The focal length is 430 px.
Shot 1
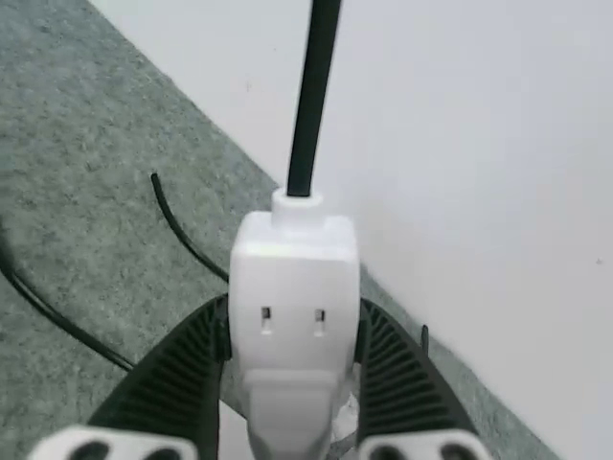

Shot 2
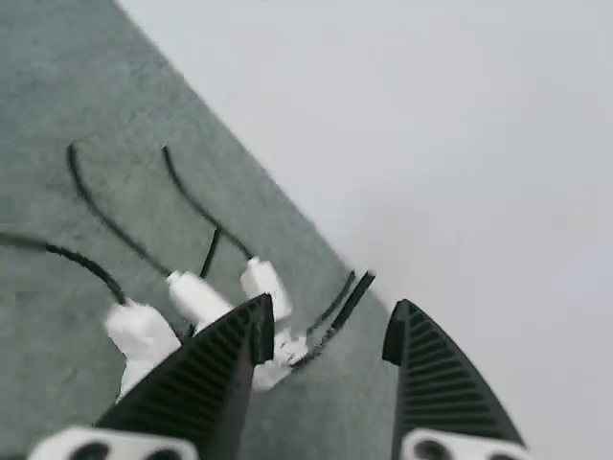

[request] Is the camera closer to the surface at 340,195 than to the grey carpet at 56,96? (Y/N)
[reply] N
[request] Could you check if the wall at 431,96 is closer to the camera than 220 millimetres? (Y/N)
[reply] N
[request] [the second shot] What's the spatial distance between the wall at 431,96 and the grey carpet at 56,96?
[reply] approx. 282 millimetres
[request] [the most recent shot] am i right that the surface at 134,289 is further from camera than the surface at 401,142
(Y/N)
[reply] N
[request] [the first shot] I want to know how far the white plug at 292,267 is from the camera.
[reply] approx. 106 millimetres
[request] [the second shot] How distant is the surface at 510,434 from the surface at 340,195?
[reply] approx. 346 millimetres
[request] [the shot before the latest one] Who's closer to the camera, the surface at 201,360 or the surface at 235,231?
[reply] the surface at 201,360
